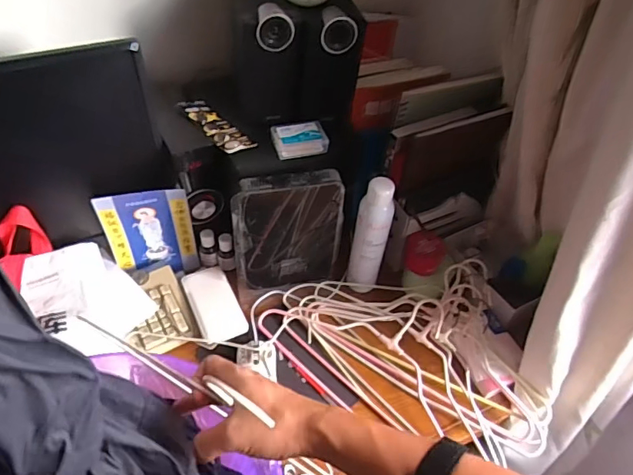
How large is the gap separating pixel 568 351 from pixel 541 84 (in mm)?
388

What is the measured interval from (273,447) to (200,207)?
0.532 m

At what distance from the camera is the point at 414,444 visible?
14.17 inches

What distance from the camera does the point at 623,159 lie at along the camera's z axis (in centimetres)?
53.0

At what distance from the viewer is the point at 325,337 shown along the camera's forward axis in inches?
33.15

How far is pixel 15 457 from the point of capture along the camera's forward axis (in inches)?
11.24

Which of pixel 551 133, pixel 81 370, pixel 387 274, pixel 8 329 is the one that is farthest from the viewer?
pixel 387 274

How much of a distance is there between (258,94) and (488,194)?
464mm

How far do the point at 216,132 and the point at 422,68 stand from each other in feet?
1.484

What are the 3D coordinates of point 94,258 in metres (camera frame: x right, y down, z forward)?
(-0.367, 0.035, 0.810)

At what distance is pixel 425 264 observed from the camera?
0.882m

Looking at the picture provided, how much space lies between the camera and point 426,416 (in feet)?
2.453

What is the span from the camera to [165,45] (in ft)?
2.863

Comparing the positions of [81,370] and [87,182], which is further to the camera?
[87,182]

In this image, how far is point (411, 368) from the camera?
772 millimetres

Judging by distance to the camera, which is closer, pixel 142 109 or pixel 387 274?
pixel 142 109

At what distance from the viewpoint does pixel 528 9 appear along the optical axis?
0.712 m

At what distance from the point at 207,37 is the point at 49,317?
51.7 cm

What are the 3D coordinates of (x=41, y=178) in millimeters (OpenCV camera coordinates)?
(-407, -87, 726)

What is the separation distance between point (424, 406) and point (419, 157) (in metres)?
0.387

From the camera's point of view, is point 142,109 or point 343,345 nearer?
point 142,109

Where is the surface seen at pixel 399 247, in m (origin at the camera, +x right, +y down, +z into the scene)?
(0.153, 0.018, 0.908)

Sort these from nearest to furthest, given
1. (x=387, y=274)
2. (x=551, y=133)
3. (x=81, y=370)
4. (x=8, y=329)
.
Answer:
(x=8, y=329) → (x=81, y=370) → (x=551, y=133) → (x=387, y=274)
